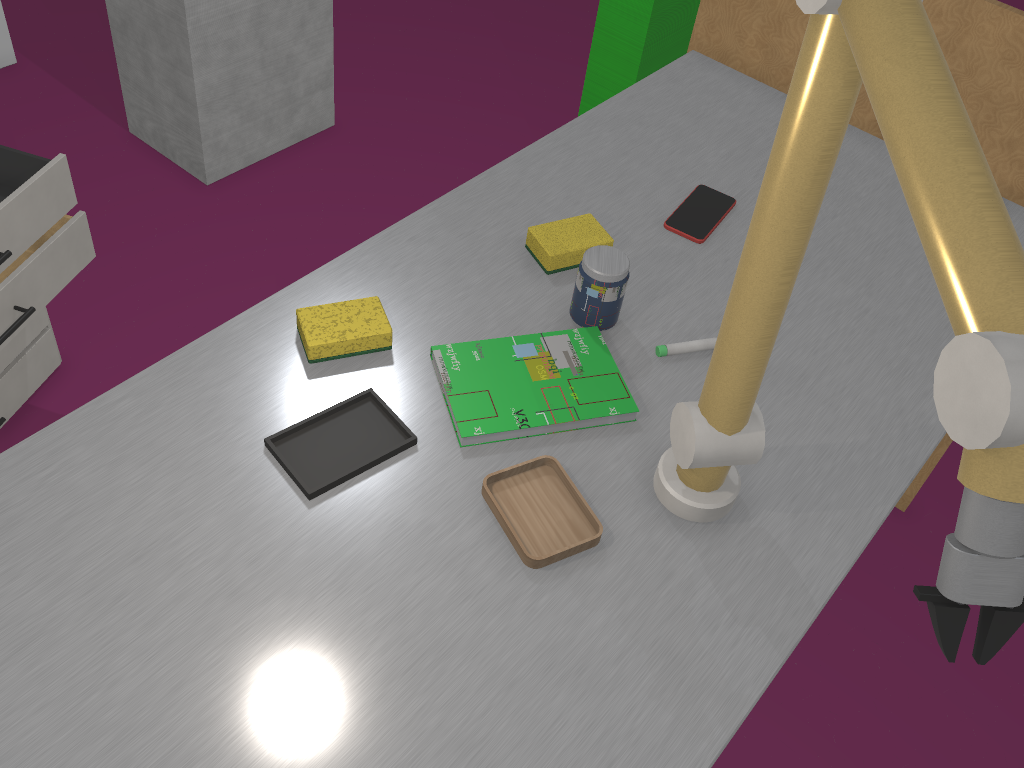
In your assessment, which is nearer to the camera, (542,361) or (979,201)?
(979,201)

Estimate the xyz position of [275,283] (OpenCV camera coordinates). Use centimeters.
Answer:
(-61.2, -26.0, 255.5)

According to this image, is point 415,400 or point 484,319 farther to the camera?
point 484,319

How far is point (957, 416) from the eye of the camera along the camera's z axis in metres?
0.658

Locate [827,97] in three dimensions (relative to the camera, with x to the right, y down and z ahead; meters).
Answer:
(0.270, -0.245, 0.844)

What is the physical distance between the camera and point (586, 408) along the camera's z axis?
125.8 cm

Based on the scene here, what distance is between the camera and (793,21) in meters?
1.843

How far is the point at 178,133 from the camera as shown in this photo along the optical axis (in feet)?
9.028

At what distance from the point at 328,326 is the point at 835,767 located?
4.167 feet

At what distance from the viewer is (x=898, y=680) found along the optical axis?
1968 millimetres

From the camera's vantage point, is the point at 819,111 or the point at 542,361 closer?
the point at 819,111

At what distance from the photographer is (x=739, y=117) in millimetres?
1844

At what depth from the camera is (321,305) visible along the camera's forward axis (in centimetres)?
130.8

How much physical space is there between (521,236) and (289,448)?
53.5 cm

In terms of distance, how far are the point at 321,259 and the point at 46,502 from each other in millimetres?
1620

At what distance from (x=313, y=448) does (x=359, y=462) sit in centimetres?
5.9

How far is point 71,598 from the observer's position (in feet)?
3.326
